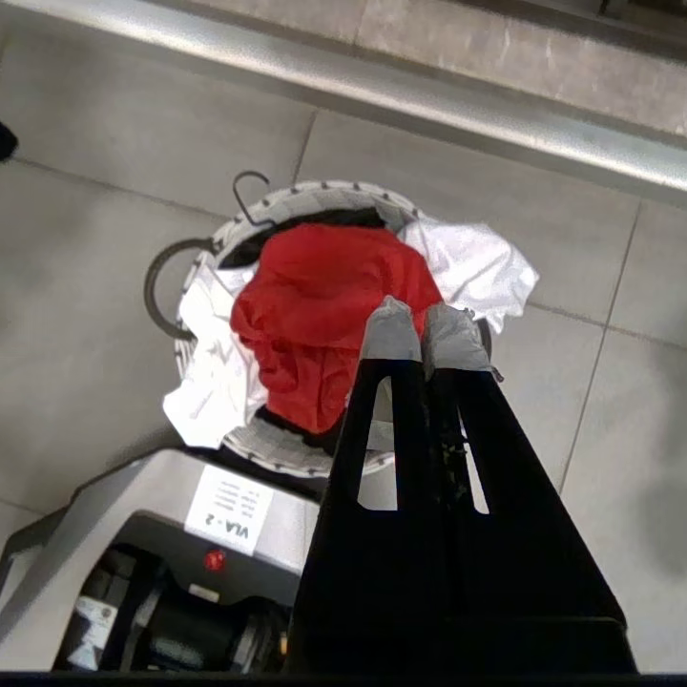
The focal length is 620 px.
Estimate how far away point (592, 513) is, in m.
1.061
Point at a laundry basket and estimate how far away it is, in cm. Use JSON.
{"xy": [262, 442], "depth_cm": 78.1}
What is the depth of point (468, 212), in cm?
108.4
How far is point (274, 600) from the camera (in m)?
0.827
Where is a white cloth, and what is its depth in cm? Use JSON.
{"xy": [483, 273], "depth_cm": 72.1}
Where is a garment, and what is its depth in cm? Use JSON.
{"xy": [330, 268], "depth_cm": 68.7}
